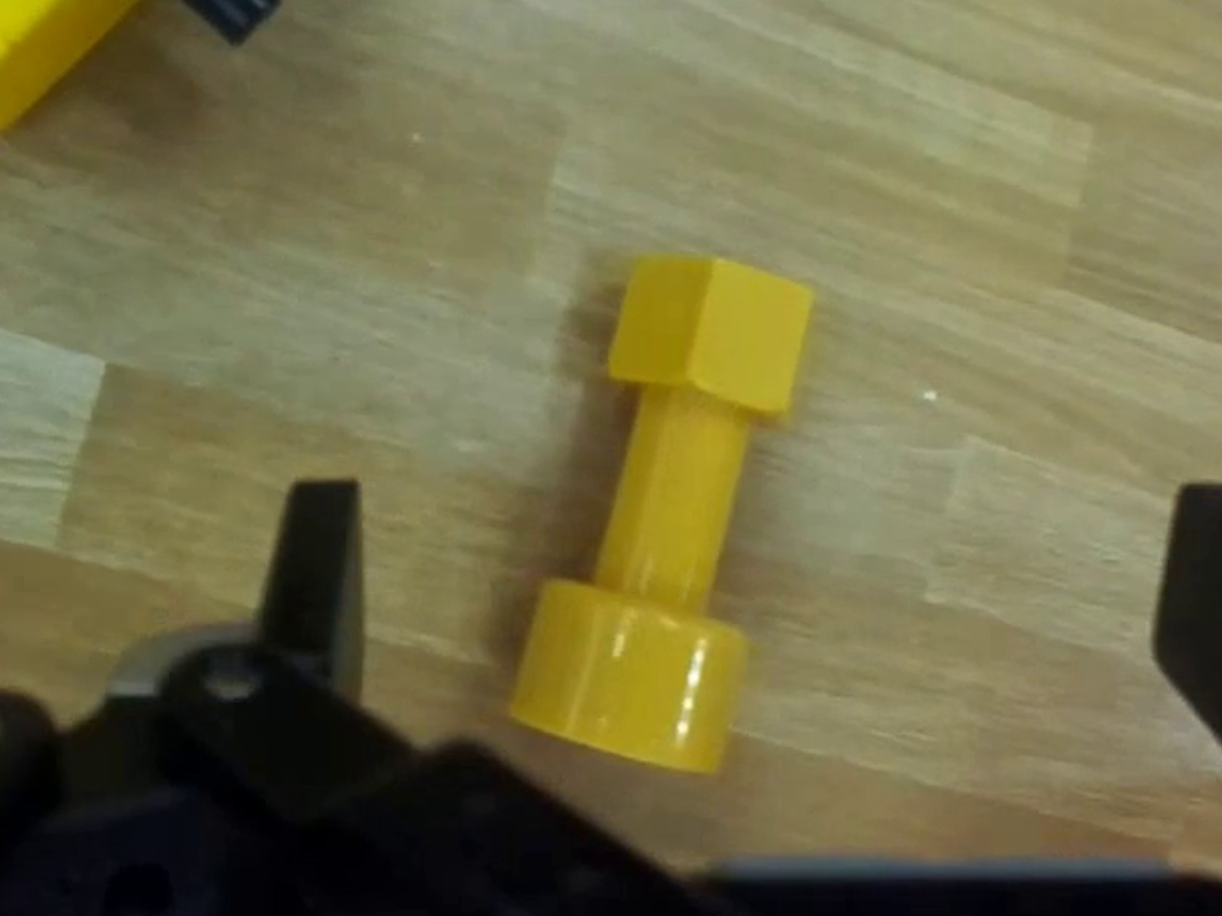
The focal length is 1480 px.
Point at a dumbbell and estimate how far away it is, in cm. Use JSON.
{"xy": [679, 492], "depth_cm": 20.0}
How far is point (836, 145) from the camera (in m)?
0.229
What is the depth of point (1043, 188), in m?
0.237
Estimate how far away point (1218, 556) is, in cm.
14.8
